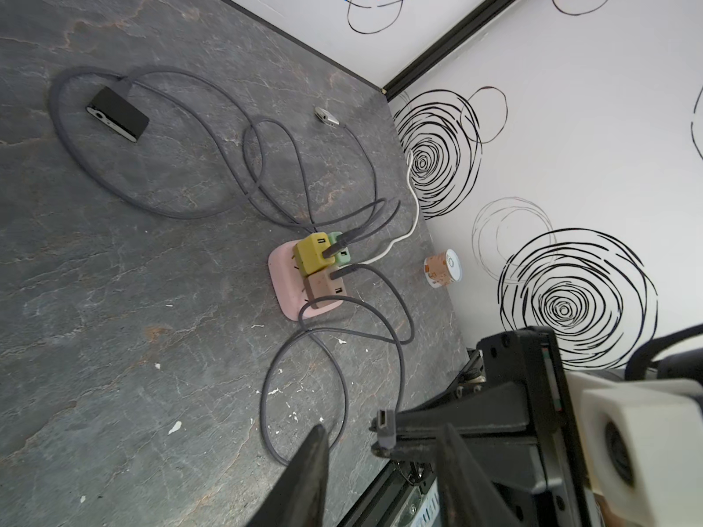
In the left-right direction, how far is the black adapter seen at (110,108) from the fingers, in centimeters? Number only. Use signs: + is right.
-26.1

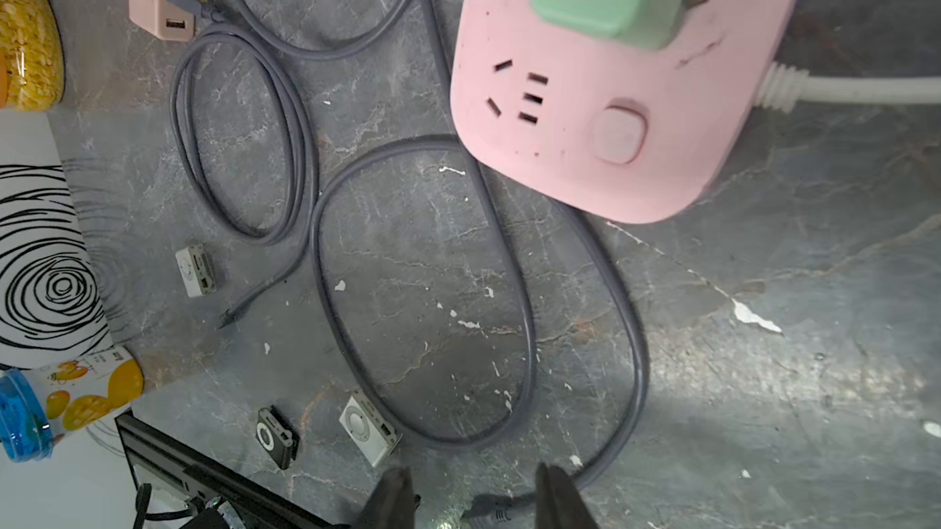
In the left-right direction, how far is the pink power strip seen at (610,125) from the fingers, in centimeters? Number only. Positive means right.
+4.0

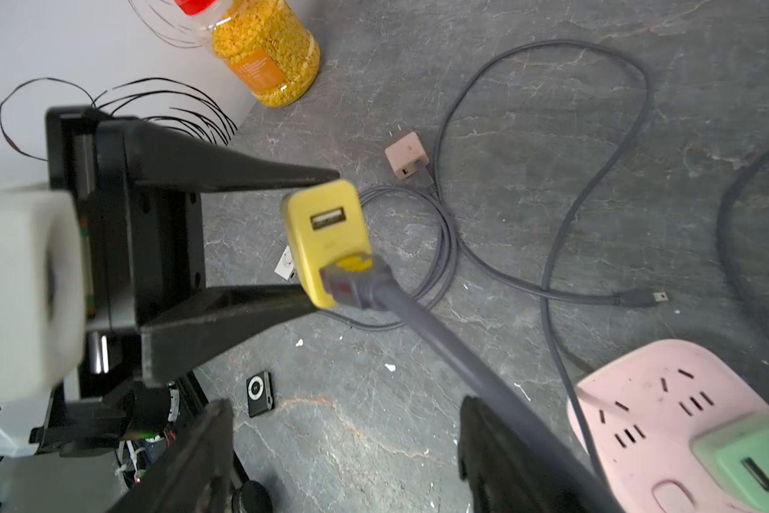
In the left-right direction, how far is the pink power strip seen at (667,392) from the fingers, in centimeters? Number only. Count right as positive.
+20.2

